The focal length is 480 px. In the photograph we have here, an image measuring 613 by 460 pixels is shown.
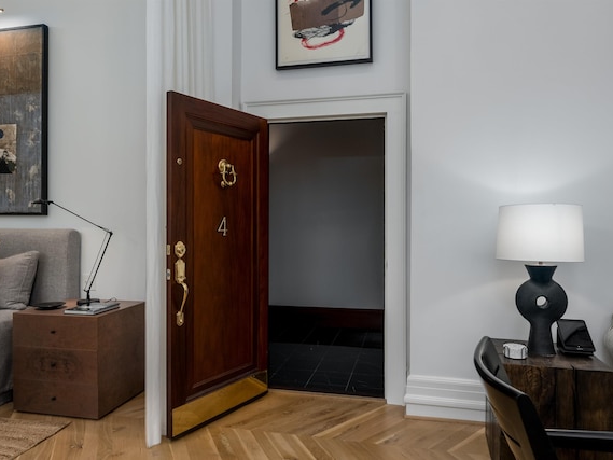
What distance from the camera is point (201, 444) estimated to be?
2.57 metres

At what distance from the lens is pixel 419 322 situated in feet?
9.89

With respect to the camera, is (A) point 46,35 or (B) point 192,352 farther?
(A) point 46,35

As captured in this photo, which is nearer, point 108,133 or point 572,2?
point 572,2

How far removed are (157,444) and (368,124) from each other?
398 centimetres

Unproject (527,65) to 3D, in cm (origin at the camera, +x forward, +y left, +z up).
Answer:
(288, -130, 97)

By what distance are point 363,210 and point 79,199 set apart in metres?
3.01

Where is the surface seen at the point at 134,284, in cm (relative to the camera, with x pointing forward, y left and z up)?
(351, 126, -40)

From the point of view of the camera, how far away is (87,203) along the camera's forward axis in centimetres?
360

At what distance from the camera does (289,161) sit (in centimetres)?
568

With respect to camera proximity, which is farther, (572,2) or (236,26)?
(236,26)

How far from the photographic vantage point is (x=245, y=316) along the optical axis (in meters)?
3.24

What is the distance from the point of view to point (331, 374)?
3.78 metres

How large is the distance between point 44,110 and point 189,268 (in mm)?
1958

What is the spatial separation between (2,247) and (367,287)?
3.56 metres

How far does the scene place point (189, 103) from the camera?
105 inches

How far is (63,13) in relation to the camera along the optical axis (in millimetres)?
3647

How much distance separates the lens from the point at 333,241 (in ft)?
18.3

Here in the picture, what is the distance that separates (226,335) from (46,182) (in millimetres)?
1903

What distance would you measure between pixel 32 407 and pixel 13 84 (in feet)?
7.85

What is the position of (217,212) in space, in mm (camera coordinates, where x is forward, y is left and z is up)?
(2954, 548, 106)
